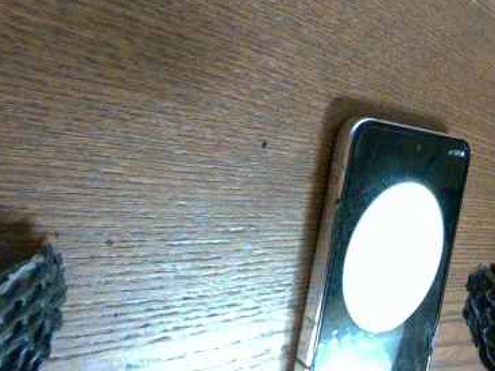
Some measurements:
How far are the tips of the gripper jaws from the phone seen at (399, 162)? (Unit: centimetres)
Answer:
7.7 centimetres
